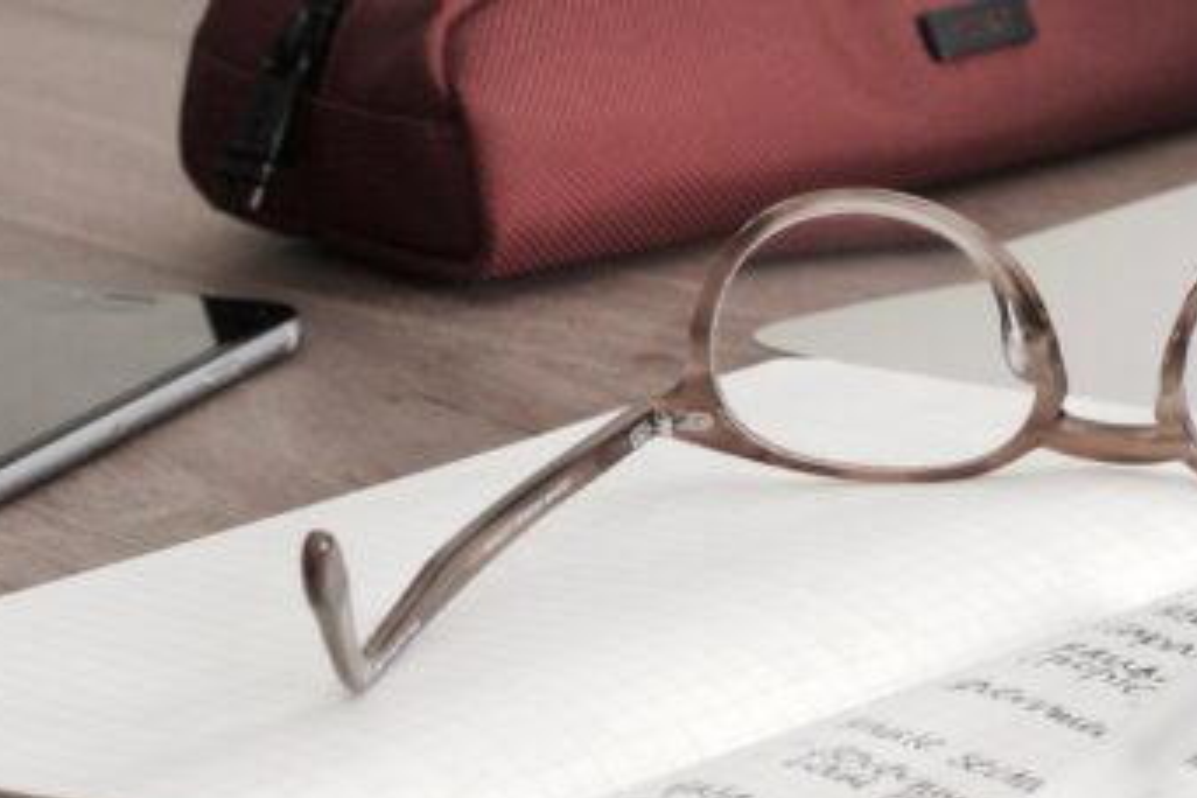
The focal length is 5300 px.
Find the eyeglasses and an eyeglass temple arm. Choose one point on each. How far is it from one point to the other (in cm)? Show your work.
Eyeglasses: pixel (1058, 432), depth ~ 81.4 cm
Eyeglass temple arm: pixel (460, 551), depth ~ 76.3 cm
Gap across the image ~ 8.8 cm
Depth gap = 81.4 - 76.3 = 5.1 cm
Distance = sqrt(gap across the image**2 + depth gap**2) = sqrt(8.8**2 + 5.1**2) = 10.2 cm
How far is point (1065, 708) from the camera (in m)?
0.739
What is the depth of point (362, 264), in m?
1.033
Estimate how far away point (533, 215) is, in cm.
99.8
